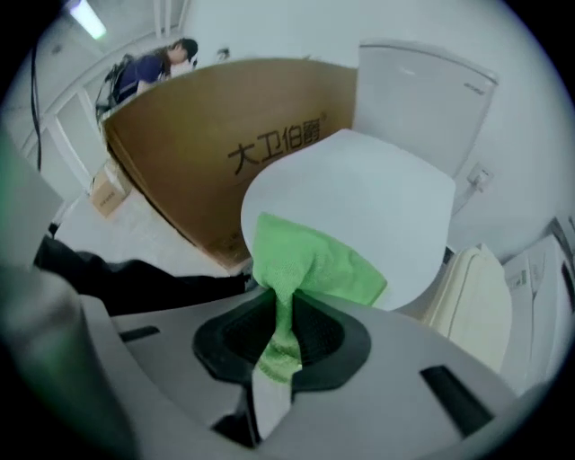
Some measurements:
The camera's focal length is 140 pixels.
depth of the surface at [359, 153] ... 10.7 inches
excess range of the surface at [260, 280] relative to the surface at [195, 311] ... 1.8 inches
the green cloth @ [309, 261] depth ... 4.3 inches
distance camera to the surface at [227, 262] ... 20.9 inches
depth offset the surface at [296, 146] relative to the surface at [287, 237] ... 11.6 inches
